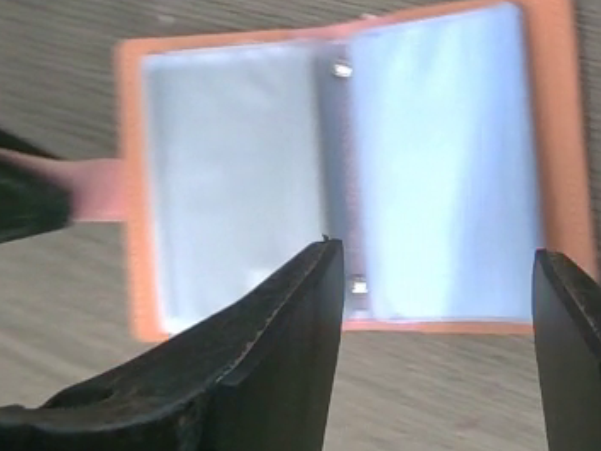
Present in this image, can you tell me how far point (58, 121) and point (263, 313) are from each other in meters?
0.226

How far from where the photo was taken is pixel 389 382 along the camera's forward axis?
0.838ft

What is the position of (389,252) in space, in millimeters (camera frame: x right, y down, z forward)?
(29, 9, 238)

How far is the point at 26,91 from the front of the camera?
316mm

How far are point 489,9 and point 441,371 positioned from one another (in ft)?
0.393

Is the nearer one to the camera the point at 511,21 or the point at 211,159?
the point at 511,21

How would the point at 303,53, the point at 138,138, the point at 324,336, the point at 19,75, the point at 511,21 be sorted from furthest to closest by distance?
1. the point at 19,75
2. the point at 138,138
3. the point at 303,53
4. the point at 511,21
5. the point at 324,336

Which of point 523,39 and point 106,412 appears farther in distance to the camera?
point 523,39

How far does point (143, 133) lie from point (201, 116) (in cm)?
2.2

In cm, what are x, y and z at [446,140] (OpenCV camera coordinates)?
(4.6, -2.6, 22.4)

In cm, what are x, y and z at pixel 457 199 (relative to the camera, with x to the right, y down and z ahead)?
(4.9, -0.8, 22.4)

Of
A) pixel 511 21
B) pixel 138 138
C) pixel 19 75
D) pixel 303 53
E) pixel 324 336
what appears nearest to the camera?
pixel 324 336

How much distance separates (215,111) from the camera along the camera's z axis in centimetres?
25.1

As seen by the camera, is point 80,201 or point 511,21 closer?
point 511,21

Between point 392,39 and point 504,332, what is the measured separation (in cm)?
10.1

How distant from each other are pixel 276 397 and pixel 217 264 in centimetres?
15.8

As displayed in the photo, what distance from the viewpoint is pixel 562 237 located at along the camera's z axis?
22.1cm

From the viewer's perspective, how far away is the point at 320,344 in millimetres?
129

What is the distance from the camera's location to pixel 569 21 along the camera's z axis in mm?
213

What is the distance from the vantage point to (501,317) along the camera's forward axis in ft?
0.737

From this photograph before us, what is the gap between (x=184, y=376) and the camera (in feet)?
0.284

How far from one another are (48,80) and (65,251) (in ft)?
0.221

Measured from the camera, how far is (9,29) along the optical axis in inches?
12.49
